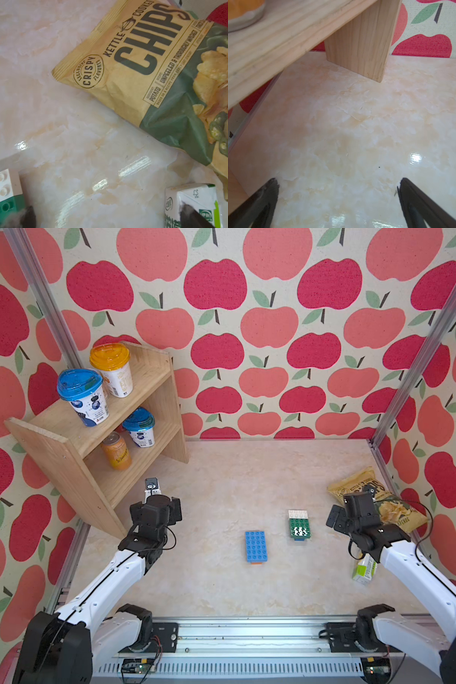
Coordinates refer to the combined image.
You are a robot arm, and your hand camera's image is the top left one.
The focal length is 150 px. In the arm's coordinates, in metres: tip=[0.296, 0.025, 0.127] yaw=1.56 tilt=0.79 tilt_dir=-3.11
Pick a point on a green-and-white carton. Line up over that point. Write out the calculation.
Green-and-white carton: pixel (174, 226)
Where the gripper would land: (108, 201)
Offset right in the picture ~ 0.071 m
Offset up in the picture ~ -0.019 m
Picture right, in the arm's axes = (cos(yaw), sin(yaw)) = (cos(1.56), sin(1.56)) = (0.011, 1.000)
Picture up, in the arm's axes = (-sin(yaw), cos(yaw)) = (-1.000, 0.011)
Move = offset right * picture right + offset up * picture up = 0.071 * (0.011, 1.000) + (-0.019) * (-1.000, 0.011) = (0.020, 0.071) m
Target = tip + move = (0.296, 0.025) + (0.020, 0.071) = (0.316, 0.096) m
Length of the move = sqrt(0.020**2 + 0.071**2) = 0.074 m
Lined up before moving (within 0.02 m)? 0.074 >= 0.02, so no
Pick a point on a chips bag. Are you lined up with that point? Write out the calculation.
Chips bag: pixel (180, 81)
Where the gripper would land: (108, 201)
Offset right in the picture ~ 0.081 m
Offset up in the picture ~ 0.120 m
Picture right, in the arm's axes = (cos(yaw), sin(yaw)) = (cos(1.56), sin(1.56)) = (0.011, 1.000)
Picture up, in the arm's axes = (-sin(yaw), cos(yaw)) = (-1.000, 0.011)
Move = offset right * picture right + offset up * picture up = 0.081 * (0.011, 1.000) + 0.120 * (-1.000, 0.011) = (-0.119, 0.082) m
Target = tip + move = (0.296, 0.025) + (-0.119, 0.082) = (0.177, 0.107) m
Length of the move = sqrt((-0.119)**2 + 0.082**2) = 0.145 m
Lined up (within 0.02 m)? 0.145 >= 0.02, so no
